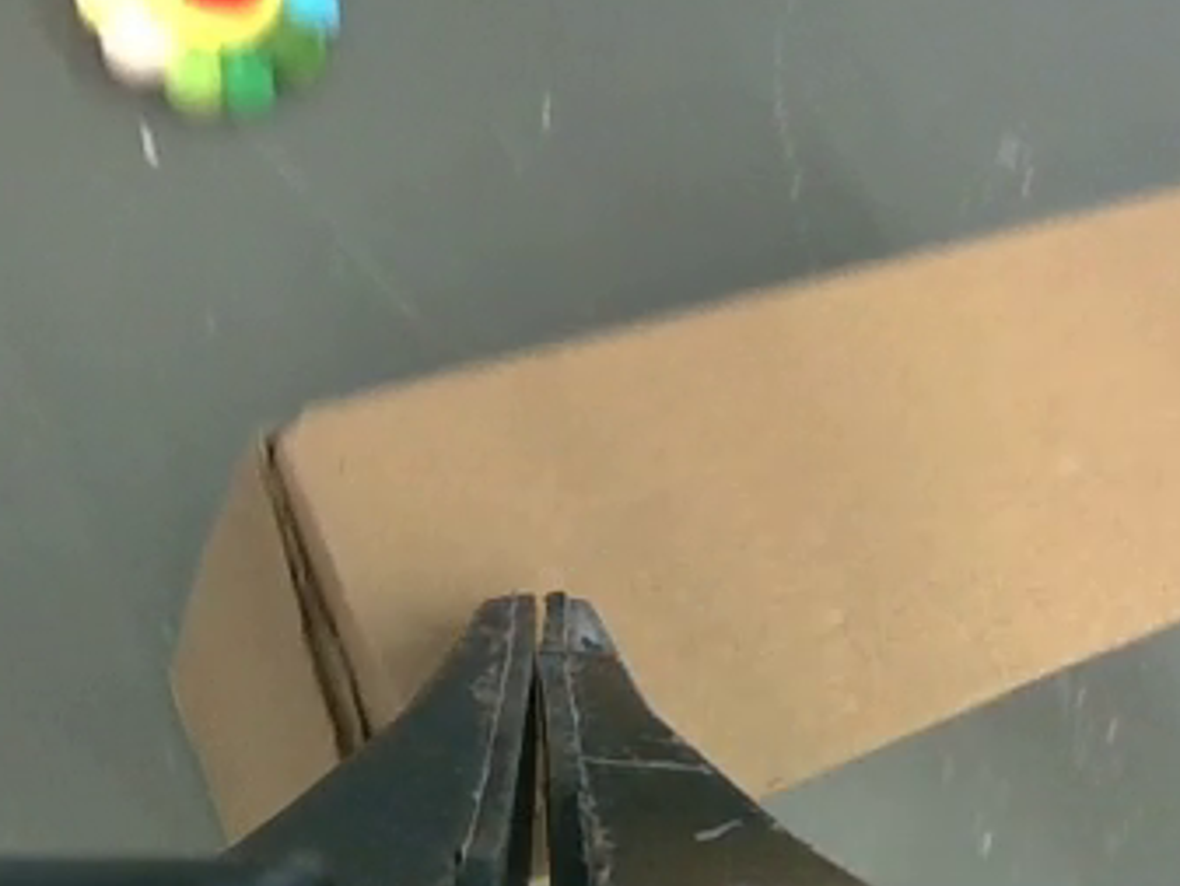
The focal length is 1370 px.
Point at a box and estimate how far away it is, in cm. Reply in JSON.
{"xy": [870, 499], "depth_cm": 17.9}
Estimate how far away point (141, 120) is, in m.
0.362
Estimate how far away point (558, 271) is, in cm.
38.6
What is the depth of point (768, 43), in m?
0.431
